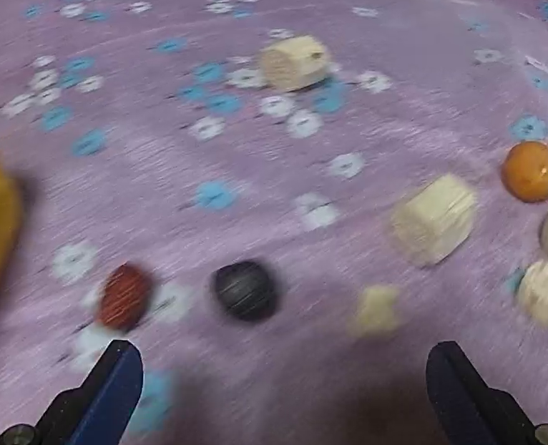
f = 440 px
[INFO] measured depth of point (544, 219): 19.4 centimetres
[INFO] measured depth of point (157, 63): 29.7 centimetres
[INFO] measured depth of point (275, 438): 13.4 centimetres
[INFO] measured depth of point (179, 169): 22.0 centimetres
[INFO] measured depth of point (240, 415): 14.0 centimetres
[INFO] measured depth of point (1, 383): 14.3 centimetres
